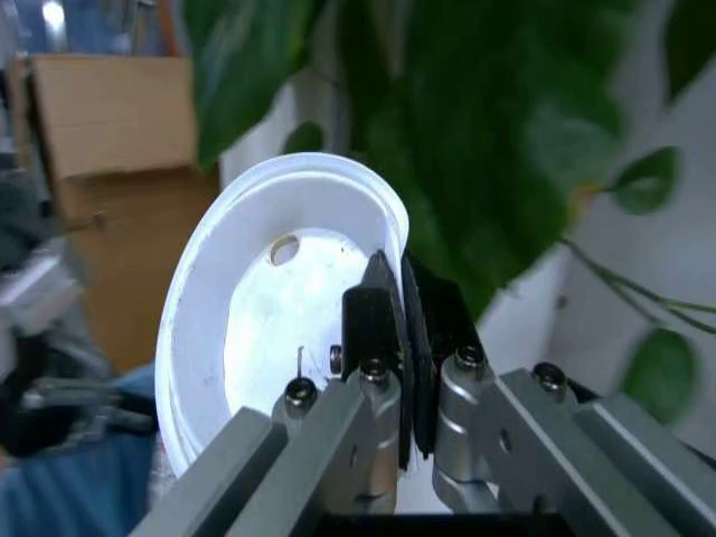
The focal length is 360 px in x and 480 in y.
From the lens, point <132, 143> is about 0.497 meters away.
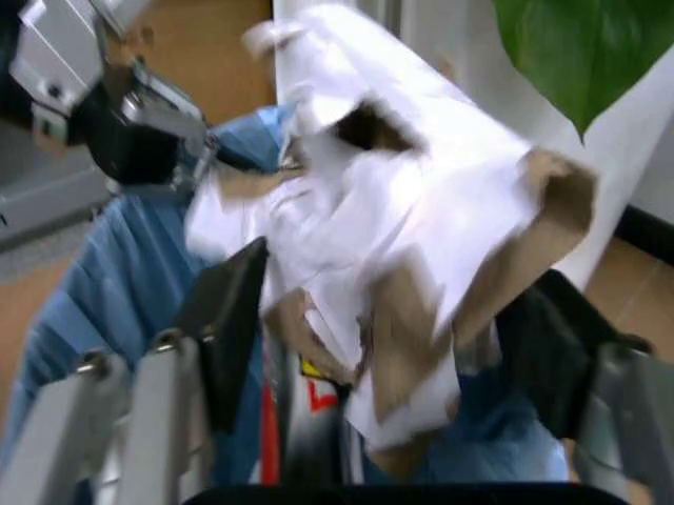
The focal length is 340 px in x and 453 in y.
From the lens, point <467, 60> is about 0.387 meters away.
